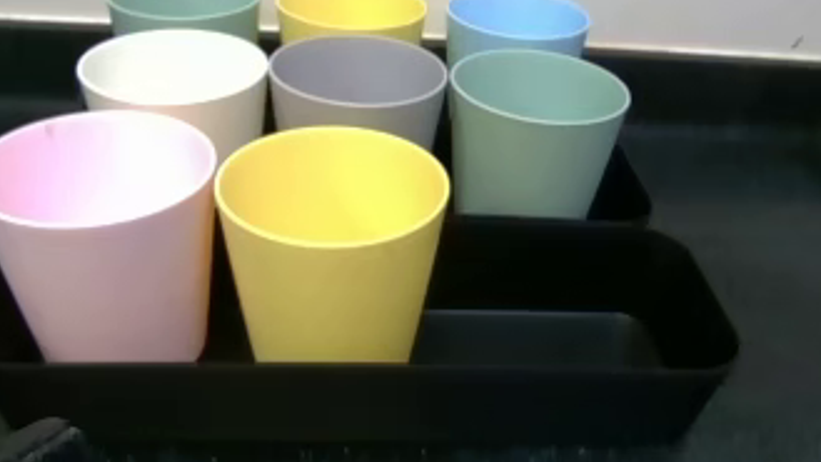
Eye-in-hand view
Query: With a gradient filter shading the upper part of the frame, which of the yellow cup at 330,188 or the grey cup at 353,81 receives heavier shading?
Result: the grey cup
Query: Which way would a fan aimed from the grey cup at 353,81 at the pink cup at 91,181 push the air, left or right as seen by the camera?
Result: left
Query: Which way could the pink cup at 91,181 slide in the image and risk hitting the grey cup at 353,81, right or left?
Result: right
